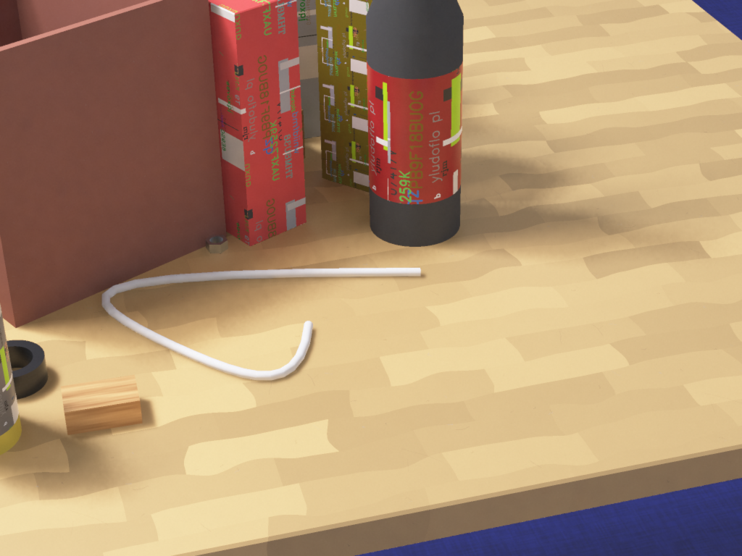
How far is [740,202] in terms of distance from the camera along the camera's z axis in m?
1.30

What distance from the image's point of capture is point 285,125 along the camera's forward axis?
4.006ft

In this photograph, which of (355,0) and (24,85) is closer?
(24,85)

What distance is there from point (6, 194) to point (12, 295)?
0.08 meters

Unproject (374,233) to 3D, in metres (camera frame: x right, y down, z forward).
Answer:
(0.003, -0.037, 1.264)

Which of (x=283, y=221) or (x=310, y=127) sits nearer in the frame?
(x=283, y=221)

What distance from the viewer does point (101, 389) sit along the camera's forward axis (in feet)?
3.44

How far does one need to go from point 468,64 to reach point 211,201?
16.60 inches

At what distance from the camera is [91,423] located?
1.04m

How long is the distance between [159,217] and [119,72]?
13.4cm

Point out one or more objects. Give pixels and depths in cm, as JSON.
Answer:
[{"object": "nut", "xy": [217, 244], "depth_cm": 123.7}]

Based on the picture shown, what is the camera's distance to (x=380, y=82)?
1180 mm

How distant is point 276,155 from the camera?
1.23m

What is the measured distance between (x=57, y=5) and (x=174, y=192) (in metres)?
0.24

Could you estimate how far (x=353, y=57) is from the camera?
4.150ft

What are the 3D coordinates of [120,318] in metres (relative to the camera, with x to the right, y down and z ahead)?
(-0.190, 0.031, 1.151)

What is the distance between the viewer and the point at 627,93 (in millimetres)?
1490

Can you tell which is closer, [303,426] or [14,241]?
[303,426]
